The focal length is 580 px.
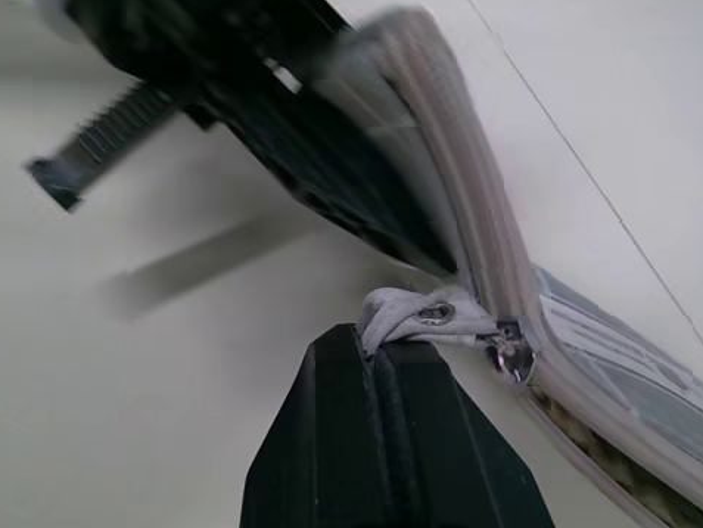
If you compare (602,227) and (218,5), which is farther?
(602,227)

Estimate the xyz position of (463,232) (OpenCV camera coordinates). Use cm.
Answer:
(2.0, -0.6, 10.9)

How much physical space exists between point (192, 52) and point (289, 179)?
0.035 m

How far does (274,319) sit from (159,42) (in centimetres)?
8.9

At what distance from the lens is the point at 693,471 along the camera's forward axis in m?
0.110

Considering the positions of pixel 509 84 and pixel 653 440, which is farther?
pixel 509 84

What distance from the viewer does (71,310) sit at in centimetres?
16.0

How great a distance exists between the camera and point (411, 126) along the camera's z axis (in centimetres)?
10.8

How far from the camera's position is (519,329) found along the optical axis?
0.104 meters

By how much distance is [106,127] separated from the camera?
5.20 inches

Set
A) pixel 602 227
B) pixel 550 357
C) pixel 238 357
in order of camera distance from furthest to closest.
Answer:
pixel 602 227, pixel 238 357, pixel 550 357

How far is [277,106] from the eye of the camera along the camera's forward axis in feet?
0.431

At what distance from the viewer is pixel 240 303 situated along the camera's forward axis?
0.182 meters

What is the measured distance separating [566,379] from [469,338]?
0.018m

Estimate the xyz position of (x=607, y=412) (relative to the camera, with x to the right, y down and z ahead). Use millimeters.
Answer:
(47, 27, 108)

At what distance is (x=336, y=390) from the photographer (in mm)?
73

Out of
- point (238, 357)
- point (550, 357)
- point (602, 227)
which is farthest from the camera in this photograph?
point (602, 227)

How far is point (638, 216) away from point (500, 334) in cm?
22.1

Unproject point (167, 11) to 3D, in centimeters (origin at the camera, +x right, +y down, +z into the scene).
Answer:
(-3.7, -5.1, 11.7)

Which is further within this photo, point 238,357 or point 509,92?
point 509,92

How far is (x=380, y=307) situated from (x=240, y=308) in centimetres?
9.9

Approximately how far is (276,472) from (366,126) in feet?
0.249

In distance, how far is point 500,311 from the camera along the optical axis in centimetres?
10.5
